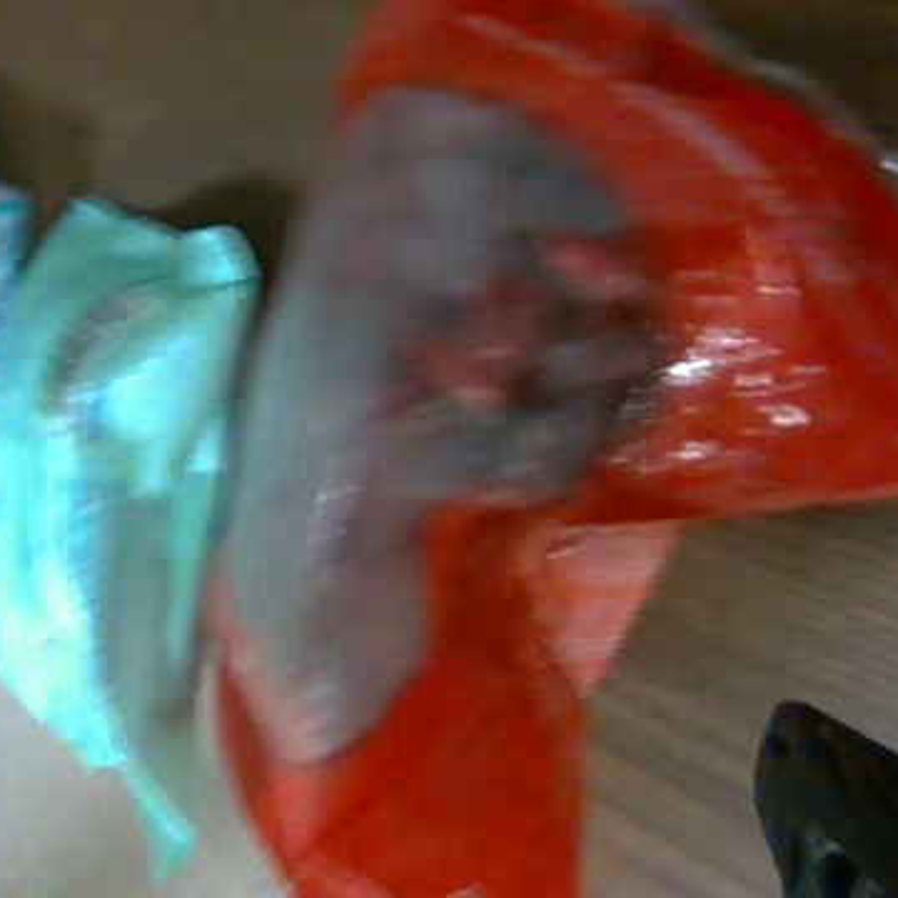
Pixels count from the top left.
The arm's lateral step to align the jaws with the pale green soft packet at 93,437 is 4.5 centimeters to the left.
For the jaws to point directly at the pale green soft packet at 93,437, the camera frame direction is up.
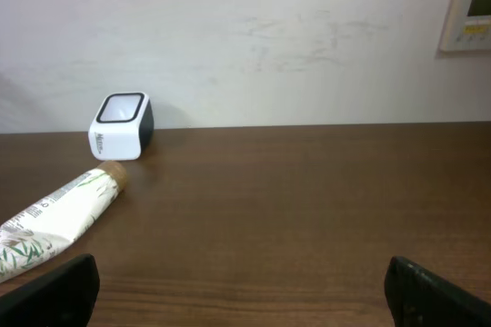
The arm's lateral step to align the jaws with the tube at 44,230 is 21.7 centimeters to the left.
